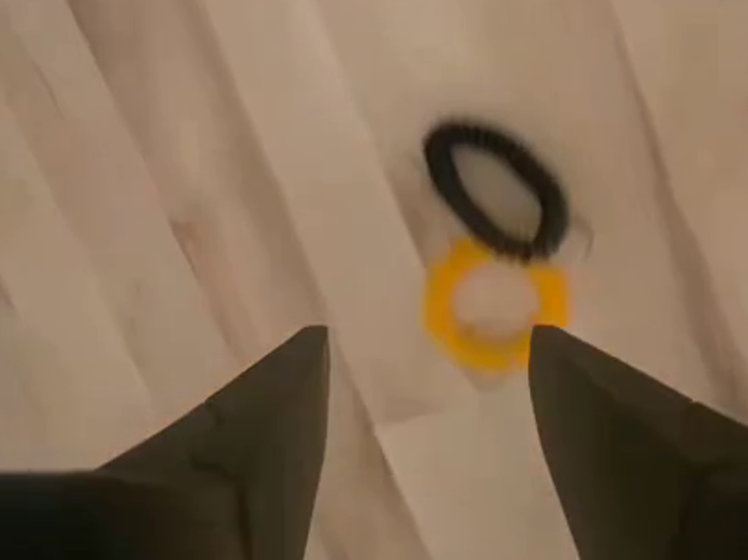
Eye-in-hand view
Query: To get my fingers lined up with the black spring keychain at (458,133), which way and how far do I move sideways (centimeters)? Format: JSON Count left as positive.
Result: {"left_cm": -1.9}
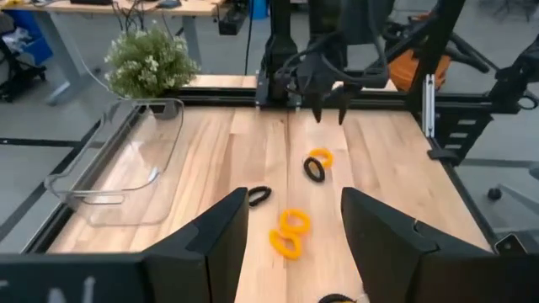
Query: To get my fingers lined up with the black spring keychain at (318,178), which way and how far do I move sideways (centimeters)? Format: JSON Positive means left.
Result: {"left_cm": -8.3}
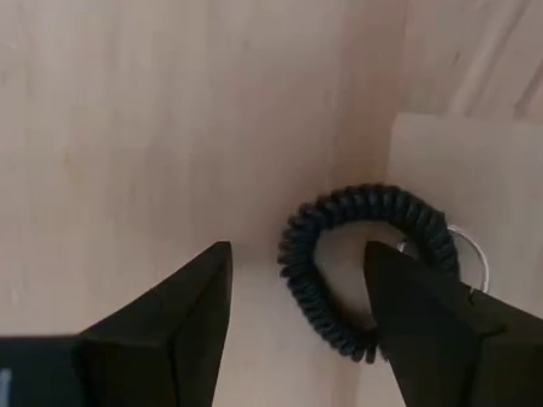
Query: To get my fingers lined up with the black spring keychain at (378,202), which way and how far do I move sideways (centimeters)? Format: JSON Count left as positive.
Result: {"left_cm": -1.9}
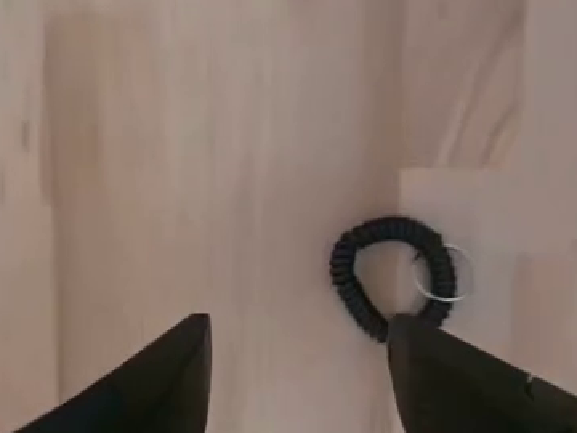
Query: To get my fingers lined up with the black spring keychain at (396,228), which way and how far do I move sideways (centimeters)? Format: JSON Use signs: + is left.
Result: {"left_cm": -4.4}
